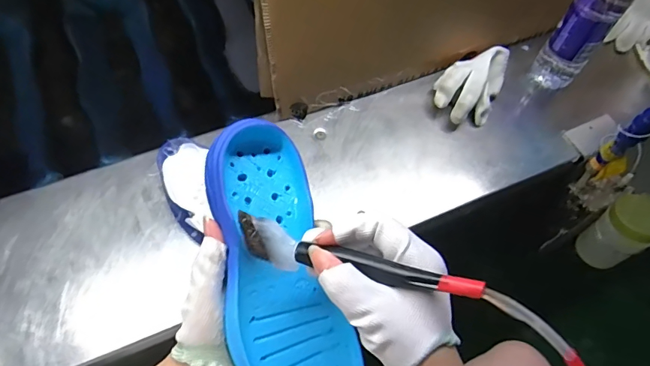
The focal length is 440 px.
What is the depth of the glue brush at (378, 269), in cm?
28.2
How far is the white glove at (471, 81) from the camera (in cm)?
62.6
